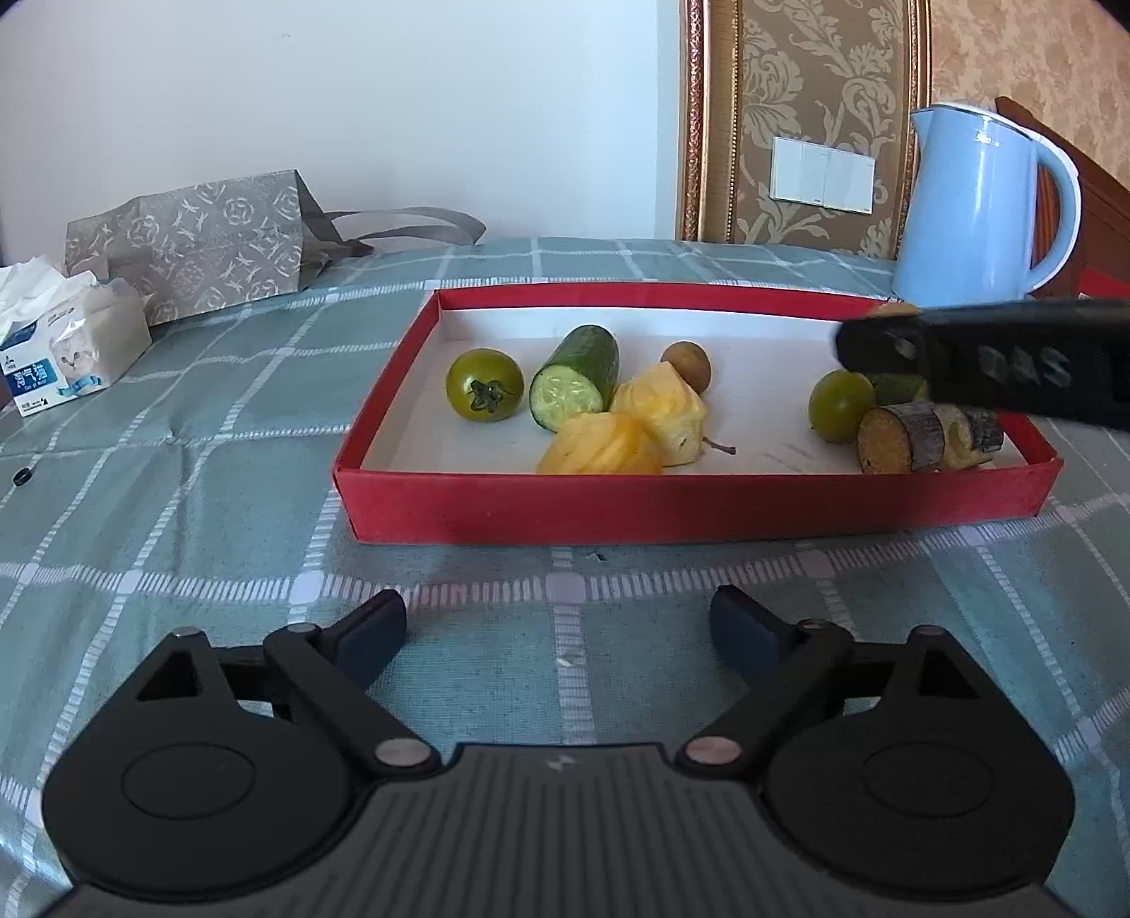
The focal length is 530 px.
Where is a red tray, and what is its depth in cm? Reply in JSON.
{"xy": [441, 505], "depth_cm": 16.6}
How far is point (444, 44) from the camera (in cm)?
52.3
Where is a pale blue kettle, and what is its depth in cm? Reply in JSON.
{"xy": [971, 218], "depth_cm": 34.8}
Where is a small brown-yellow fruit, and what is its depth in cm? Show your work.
Location: (688, 358)
Opposite edges: (670, 345), (710, 380)
Span in pixels = √((710 - 670)² + (380 - 345)²) = 53 px
True span ≈ 2.6 cm
Distance = focal length × true span / span in pixels = 530 × 2.6 / 53 = 26.0 cm
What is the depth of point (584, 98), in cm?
58.9
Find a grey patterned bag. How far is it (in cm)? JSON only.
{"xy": [210, 246], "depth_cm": 37.9}
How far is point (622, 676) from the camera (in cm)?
14.2
